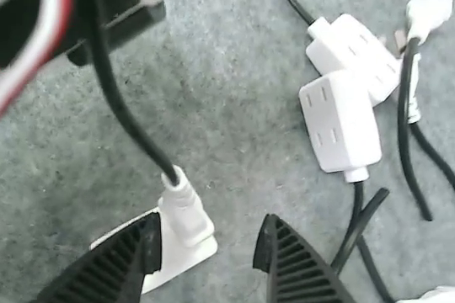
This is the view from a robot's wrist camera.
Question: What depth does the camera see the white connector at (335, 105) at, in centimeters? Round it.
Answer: About 19 centimeters

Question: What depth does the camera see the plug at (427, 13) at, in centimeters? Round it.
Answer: About 23 centimeters

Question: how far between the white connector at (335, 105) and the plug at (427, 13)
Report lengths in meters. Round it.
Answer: About 0.10 meters

